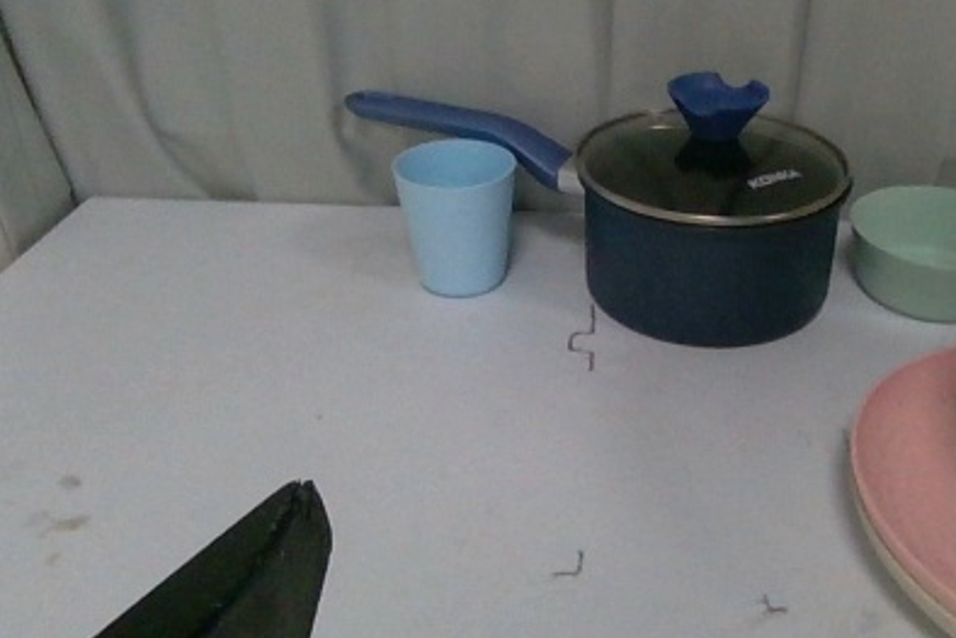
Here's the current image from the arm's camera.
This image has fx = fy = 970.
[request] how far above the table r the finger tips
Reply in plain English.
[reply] To bring its tips level with the table, the hand must descend 10.2 in.
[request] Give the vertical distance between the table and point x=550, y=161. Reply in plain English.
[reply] Relative to the table, the height of point x=550, y=161 is 2.9 in.
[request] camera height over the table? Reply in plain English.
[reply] The lens's height over the table is 13.0 in.
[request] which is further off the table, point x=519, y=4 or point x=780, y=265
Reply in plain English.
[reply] The one that's higher is point x=519, y=4.
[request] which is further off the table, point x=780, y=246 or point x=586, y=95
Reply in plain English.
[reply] Of point x=780, y=246 and point x=586, y=95, point x=586, y=95 is higher.
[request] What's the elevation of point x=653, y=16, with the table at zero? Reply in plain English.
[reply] Relative to the table, the height of point x=653, y=16 is 6.1 in.
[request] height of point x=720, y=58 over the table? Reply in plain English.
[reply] Measured up from the table, point x=720, y=58 is at 5.0 in.
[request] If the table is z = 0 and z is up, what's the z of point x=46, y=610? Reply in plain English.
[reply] Relative to the table, the height of point x=46, y=610 is 0.0 in.
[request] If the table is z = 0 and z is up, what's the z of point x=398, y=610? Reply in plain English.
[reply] Measured up from the table, point x=398, y=610 is at 0.0 in.
